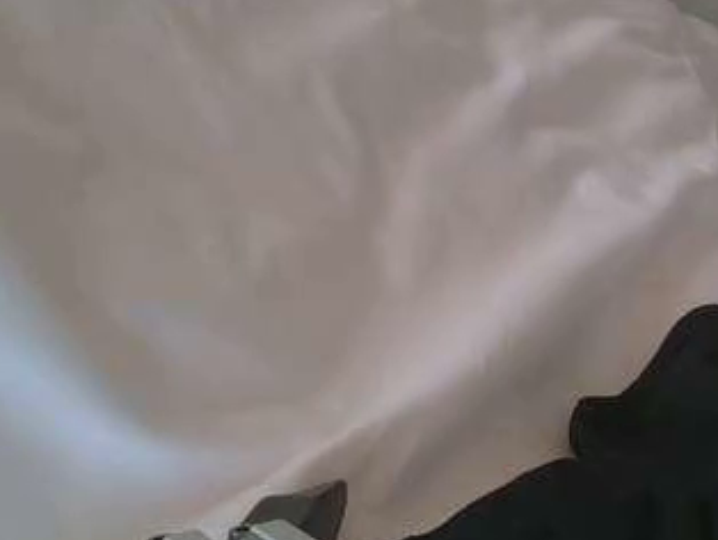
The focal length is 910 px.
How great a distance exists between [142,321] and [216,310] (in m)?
0.026

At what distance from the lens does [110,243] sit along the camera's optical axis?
24.6 centimetres

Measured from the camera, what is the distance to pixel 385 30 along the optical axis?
45.7 centimetres

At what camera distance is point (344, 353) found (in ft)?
0.913

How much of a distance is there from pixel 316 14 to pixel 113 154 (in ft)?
0.582

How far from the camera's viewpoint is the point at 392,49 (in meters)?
0.450

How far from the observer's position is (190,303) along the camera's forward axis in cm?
25.2

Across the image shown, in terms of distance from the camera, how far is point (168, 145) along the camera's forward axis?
29.4 cm

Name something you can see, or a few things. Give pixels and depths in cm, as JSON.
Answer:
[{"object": "black fabric", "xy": [700, 422], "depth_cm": 29.4}]

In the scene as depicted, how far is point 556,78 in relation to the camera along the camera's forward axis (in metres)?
0.584

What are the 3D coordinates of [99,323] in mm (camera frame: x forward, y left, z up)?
(224, 60, -13)

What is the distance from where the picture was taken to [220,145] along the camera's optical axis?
0.313m

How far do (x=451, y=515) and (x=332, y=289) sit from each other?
0.096 m

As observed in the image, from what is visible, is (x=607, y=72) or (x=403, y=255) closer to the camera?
(x=403, y=255)

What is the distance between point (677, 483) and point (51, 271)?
0.635 feet

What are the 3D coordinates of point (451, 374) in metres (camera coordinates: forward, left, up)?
(0.275, -0.029, -0.032)

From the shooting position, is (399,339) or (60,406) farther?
(399,339)

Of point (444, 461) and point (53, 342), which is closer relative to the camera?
point (53, 342)
